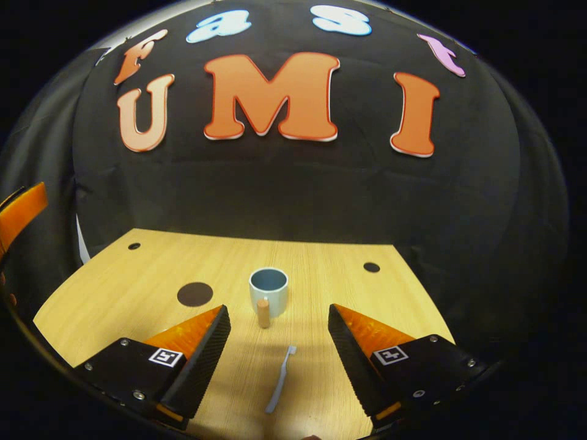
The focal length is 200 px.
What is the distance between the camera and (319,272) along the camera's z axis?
1.535 feet

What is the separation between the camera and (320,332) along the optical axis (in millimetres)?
295

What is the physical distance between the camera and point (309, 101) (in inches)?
15.04

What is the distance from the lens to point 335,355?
245mm

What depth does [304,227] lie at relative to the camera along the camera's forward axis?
0.569 m

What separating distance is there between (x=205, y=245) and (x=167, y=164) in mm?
299

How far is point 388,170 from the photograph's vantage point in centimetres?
47.7

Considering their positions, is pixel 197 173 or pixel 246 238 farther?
pixel 246 238

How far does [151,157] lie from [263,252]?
1.546ft

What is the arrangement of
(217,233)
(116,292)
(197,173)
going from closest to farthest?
(116,292) → (197,173) → (217,233)

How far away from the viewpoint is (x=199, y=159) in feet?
1.503

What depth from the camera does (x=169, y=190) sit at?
1.654 ft

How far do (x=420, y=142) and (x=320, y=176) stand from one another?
0.327 metres

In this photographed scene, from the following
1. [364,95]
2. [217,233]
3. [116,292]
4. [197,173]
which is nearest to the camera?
[116,292]

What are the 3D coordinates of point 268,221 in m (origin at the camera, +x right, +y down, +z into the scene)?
(-0.073, 0.005, 0.560)

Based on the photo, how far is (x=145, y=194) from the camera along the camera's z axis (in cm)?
50.9

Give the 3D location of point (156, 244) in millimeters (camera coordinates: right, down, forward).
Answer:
(-431, 88, 509)

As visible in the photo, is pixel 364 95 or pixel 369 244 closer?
pixel 364 95

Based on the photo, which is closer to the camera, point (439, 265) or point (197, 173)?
point (197, 173)

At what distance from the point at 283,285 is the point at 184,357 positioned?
0.898 ft

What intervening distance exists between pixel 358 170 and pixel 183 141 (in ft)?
1.550

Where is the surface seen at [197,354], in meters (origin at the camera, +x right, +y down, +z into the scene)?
(-0.046, 0.077, 0.067)

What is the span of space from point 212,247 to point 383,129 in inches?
23.88
